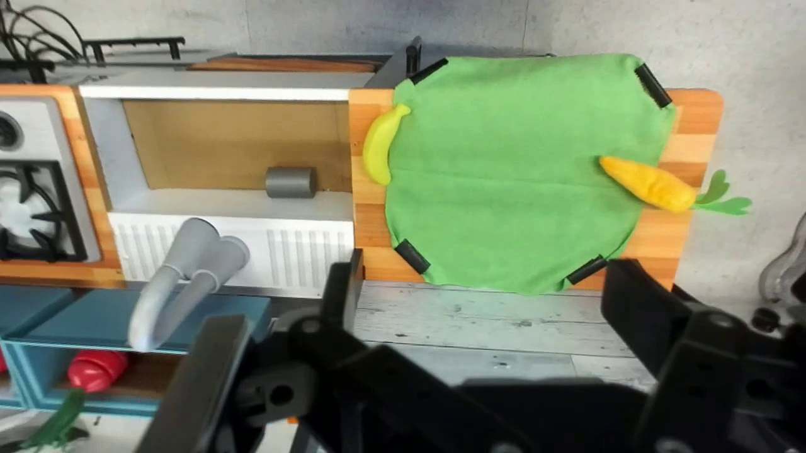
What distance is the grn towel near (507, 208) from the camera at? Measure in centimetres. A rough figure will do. 53 centimetres.
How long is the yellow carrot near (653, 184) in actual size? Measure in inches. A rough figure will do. 4 inches.
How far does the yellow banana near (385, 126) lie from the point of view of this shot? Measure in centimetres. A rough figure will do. 48 centimetres.
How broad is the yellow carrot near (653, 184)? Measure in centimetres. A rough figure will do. 4 centimetres.
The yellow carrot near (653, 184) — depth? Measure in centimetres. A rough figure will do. 48 centimetres.
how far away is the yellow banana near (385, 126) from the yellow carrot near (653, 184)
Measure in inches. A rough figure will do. 11 inches.
